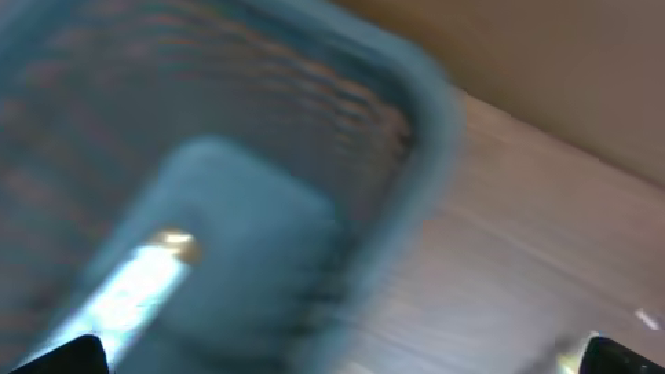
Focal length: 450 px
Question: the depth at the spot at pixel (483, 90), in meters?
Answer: Around 0.607 m.

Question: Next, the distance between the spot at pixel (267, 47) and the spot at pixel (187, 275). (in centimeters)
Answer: Around 26.4 cm.

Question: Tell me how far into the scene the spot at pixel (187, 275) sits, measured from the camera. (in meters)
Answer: Around 0.481 m.

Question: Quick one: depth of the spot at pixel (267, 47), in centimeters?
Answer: Around 35.2 cm.

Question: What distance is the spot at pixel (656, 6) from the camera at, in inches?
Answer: Around 16.0 in.

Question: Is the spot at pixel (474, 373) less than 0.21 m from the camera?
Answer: No.

